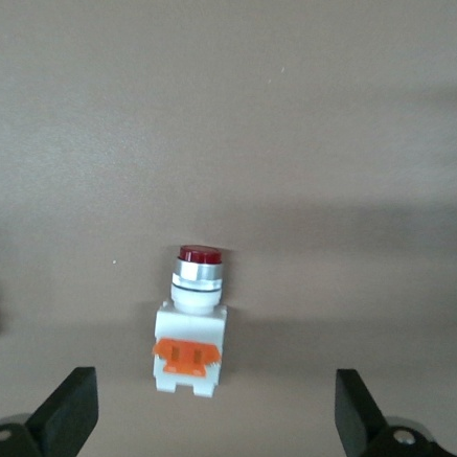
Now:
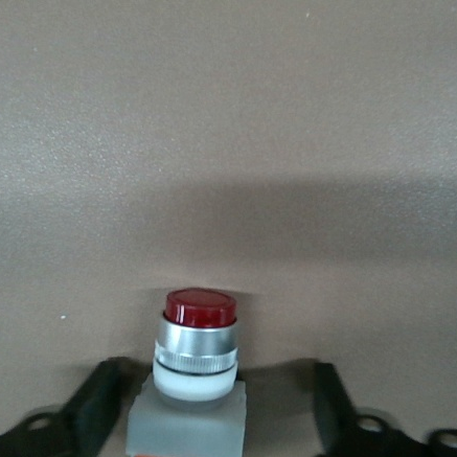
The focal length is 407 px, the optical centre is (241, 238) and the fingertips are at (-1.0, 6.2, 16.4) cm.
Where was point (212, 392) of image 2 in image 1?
[205, 302]
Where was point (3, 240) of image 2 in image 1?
[79, 212]
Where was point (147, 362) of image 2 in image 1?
[168, 293]
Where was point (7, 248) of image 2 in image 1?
[81, 218]
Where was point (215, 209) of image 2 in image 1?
[211, 197]
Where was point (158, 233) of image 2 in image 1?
[175, 211]
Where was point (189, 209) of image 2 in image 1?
[195, 197]
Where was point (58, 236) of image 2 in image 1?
[113, 211]
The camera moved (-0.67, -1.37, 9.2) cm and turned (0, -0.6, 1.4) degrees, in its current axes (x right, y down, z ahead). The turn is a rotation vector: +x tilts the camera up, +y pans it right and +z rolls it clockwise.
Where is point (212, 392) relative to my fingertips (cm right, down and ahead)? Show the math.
Same point in image 1: (205, 302)
Lens distortion: small
With the camera's turn undone = (205, 302) rotated by (0, 0.6, -1.4) degrees = (211, 303)
Shift in y = 303 - 392 = -89 px
Pixels from centre = 303 - 238 = 65 px
Depth = (focal length · move down - pixels from centre · move ahead) / shift = (407 · (-1.37) - 65 · 9.2) / (-89) = (-557.59 - 598) / (-89) = -1155.59 / (-89) = 13.0 cm
Right of the camera = (x - centre x) · depth / focal length = (212 - 241) · 13.0 / 407 = -0.9 cm
Down from the camera = (y - centre y) · depth / focal length = (392 - 238) · 13.0 / 407 = 4.9 cm
Offset = (right, down, depth) - fingertips = (-0.9, 4.9, 13.0) - (-1.0, 6.2, 16.4) = (0.1, -1.3, -3.4) cm
Would closing now pinch that exact spot? maybe
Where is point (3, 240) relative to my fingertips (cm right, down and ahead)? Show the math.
Same point in image 1: (79, 212)
Lens distortion: small
With the camera's turn undone = (79, 212) rotated by (0, 0.6, -1.4) degrees = (83, 216)
Shift in x = 83 - 3 = 80 px
Pixels from centre = 83 - 241 = -158 px
Depth = (focal length · move right - pixels from centre · move ahead) / shift = (407 · (-0.67) - (-158) · 9.2) / 80 = (-272.69 - (-1453.6)) / 80 = 1180.91 / 80 = 14.8 cm
Right of the camera ≈ -8.8 cm
Down from the camera ≈ 0.0 cm
Offset = (right, down, depth) - fingertips = (-8.8, 0.0, 14.8) - (-1.0, 6.2, 16.4) = (-7.8, -6.2, -1.6) cm
Would closing now pinch that exact spot? no
